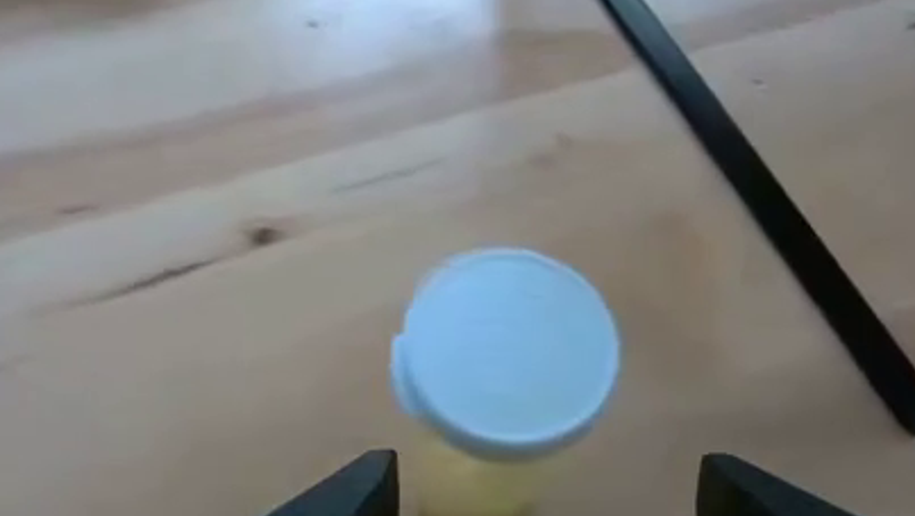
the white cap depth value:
9.0 cm
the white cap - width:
2.7 cm
